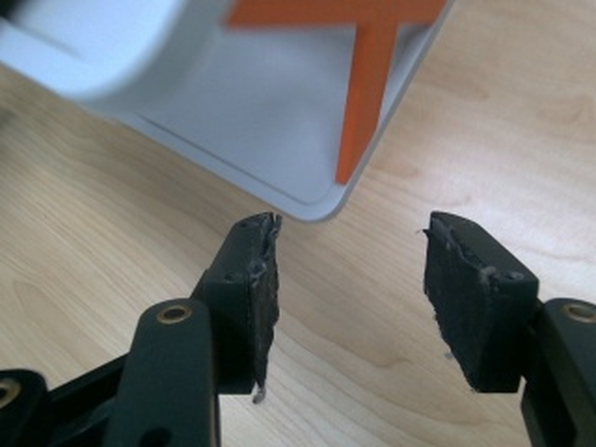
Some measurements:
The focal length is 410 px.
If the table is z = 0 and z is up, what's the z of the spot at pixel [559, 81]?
About 0.0 cm

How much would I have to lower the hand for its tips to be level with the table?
About 12.8 cm

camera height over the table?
About 23.8 cm

